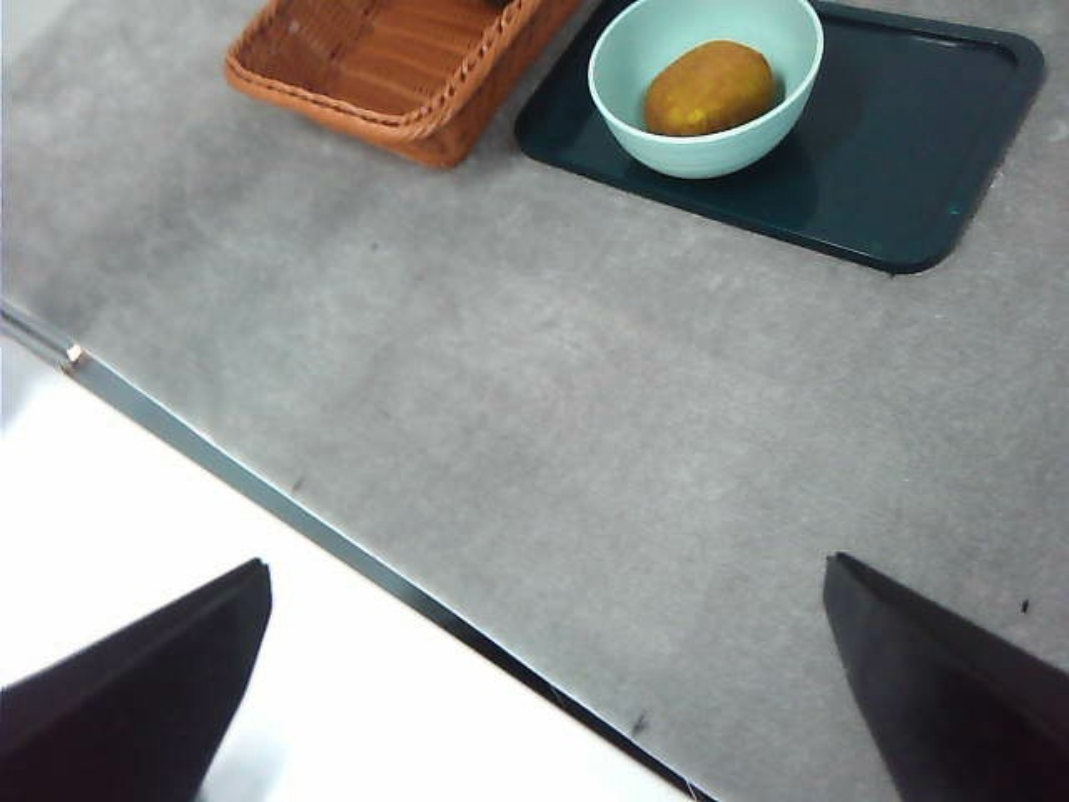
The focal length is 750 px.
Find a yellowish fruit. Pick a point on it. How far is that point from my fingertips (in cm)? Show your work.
Where the fingertips would meet: pixel (553, 579), depth ~ 12.3 cm
Yellowish fruit: pixel (710, 87), depth ~ 39.4 cm
Forward = object depth - fingertip depth = 39.4 - 12.3 = 27.1 cm
Right of the fingertips ~ 8.4 cm
Down from the fingertips ~ -19.2 cm
Straight-line distance = sqrt(forward**2 + right**2 + down**2) = sqrt(27.1**2 + 8.4**2 + (-19.2)**2) = 34.3 cm
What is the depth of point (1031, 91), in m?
0.394
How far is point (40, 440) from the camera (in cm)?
47.9
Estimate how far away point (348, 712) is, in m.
0.352
